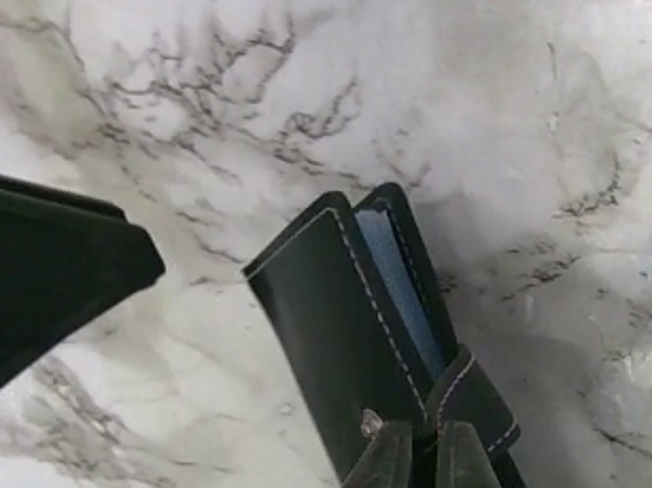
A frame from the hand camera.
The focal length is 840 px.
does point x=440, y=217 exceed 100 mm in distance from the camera Yes
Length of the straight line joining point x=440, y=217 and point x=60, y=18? ~158 mm
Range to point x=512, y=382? ~215 mm
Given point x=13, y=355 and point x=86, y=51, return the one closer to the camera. Point x=13, y=355
